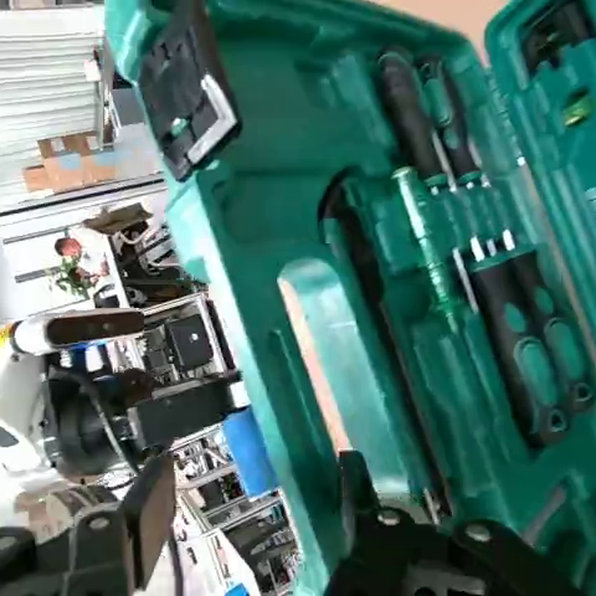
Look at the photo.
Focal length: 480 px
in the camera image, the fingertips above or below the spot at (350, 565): above
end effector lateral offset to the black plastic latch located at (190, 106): 21 millimeters to the left
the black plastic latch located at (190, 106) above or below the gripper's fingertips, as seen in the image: above
